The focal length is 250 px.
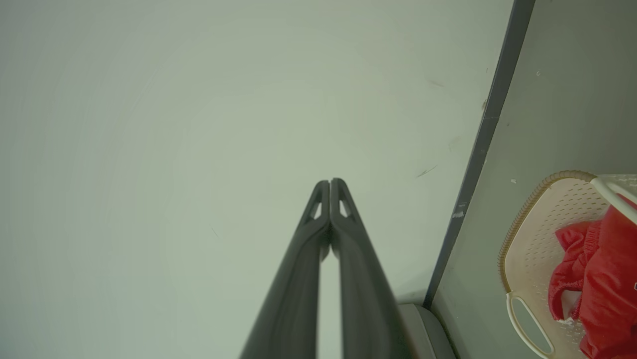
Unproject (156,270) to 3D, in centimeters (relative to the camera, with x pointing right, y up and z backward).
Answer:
(-47.3, -27.9, -69.9)

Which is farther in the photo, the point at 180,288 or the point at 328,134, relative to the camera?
the point at 180,288

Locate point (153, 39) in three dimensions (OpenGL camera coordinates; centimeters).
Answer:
(-27.6, 22.7, -39.7)

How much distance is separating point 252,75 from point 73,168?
43.1 centimetres

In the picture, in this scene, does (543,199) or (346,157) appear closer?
(543,199)

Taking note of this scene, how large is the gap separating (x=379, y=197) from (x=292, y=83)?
0.418 metres

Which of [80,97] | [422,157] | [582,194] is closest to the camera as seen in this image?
[582,194]

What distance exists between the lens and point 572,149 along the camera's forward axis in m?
0.404

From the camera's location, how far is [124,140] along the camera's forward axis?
0.489 m

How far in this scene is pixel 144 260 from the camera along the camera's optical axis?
26.50 inches

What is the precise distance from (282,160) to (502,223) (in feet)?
1.845

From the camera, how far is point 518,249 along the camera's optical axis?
17.15 inches

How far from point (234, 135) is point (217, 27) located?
8.13 inches

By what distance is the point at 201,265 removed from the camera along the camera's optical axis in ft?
2.352

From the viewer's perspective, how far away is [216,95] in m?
0.476

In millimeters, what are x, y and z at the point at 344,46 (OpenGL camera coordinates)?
(50, 245, -463)

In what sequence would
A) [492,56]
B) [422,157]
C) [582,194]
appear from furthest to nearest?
[422,157] → [492,56] → [582,194]

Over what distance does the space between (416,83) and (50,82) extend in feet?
2.284

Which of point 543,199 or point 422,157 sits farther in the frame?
point 422,157

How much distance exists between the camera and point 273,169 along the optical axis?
607mm

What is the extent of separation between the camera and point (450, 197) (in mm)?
774

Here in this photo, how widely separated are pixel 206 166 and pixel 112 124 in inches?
7.59

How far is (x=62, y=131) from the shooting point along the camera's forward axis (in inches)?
17.63
